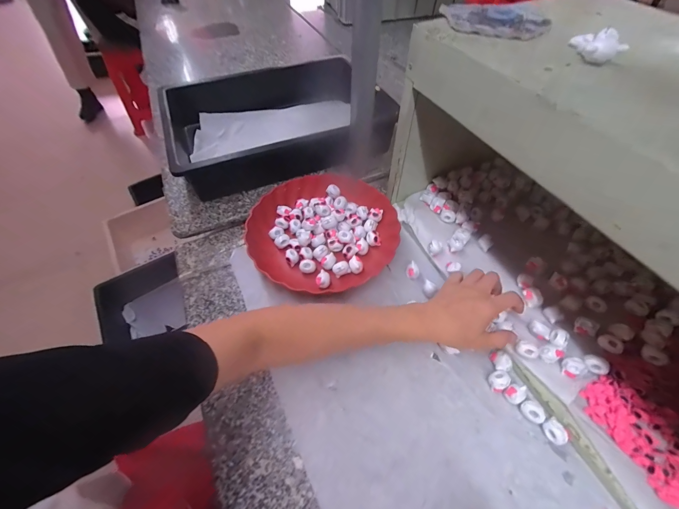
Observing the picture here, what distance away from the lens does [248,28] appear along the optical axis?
1077 mm

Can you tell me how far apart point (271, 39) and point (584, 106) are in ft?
3.669

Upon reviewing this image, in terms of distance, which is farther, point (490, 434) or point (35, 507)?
point (490, 434)

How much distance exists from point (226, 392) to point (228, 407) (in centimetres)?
1.9

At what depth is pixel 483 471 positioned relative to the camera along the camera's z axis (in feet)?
1.061

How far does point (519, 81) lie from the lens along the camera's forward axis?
252 millimetres

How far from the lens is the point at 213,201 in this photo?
1.915 feet

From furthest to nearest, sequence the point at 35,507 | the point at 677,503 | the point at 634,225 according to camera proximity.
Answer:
the point at 677,503 > the point at 634,225 > the point at 35,507

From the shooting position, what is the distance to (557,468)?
324 millimetres

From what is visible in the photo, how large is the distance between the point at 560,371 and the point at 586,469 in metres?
0.100

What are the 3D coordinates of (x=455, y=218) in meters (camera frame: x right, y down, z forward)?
(0.200, -0.062, 0.508)

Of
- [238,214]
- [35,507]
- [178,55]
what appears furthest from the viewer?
[178,55]

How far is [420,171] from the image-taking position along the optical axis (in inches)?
20.31

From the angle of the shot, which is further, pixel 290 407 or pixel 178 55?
pixel 178 55

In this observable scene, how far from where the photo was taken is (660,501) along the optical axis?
0.294 m

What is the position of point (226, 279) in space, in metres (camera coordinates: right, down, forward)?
(-0.184, 0.041, 0.476)

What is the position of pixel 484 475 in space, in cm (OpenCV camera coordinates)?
(15.9, 24.3, 32.2)

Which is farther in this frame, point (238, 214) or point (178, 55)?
point (178, 55)

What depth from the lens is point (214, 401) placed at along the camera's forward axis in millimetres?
371

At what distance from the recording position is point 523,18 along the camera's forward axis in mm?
319

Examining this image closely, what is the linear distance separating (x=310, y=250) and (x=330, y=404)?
23.1cm

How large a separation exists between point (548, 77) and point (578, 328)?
0.322m

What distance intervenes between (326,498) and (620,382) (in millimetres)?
367
